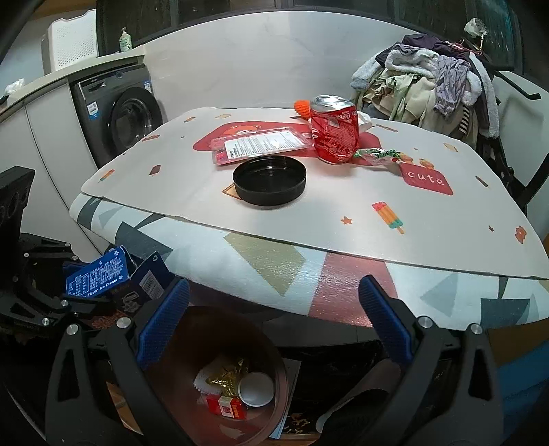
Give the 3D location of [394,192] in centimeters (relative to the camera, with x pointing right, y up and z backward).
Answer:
(15.9, 3.6, -24.7)

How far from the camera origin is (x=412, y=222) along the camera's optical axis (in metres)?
0.206

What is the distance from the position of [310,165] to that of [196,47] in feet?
3.976

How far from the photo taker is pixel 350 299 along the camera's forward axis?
15.9 cm

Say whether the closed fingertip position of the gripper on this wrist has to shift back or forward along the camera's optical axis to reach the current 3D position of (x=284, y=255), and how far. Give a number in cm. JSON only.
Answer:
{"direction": "forward", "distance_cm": 6.4}

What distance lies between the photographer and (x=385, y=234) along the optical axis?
0.197m

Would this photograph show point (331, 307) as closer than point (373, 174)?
Yes

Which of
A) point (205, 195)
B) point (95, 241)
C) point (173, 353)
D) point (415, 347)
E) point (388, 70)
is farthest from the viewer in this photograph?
point (95, 241)

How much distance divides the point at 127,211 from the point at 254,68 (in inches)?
44.27

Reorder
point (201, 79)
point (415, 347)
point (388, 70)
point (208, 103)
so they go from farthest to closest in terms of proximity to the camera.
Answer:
point (208, 103)
point (201, 79)
point (388, 70)
point (415, 347)

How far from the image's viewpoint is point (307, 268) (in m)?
0.182

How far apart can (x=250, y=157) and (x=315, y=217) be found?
150mm

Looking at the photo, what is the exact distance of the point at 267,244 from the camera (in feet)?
0.667

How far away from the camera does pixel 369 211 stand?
0.224 metres

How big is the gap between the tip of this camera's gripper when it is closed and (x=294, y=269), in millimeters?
56

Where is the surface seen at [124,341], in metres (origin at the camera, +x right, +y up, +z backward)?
(-0.053, -0.044, -0.052)

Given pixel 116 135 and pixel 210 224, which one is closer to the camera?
pixel 210 224

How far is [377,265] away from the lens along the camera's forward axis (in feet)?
0.572

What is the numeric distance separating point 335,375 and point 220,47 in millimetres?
1574

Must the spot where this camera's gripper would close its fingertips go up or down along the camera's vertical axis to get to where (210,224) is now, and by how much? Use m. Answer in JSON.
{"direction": "up", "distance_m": 0.031}

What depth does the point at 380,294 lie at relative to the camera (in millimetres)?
86

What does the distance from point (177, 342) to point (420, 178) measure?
521 millimetres

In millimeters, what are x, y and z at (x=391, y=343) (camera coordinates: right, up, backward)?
(47, -50, -65)

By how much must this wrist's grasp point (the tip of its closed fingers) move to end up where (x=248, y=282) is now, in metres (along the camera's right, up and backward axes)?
(-0.024, -0.018, -0.051)

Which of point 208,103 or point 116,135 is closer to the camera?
point 116,135

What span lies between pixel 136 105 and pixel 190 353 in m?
1.274

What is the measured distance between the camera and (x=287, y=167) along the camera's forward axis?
0.279 metres
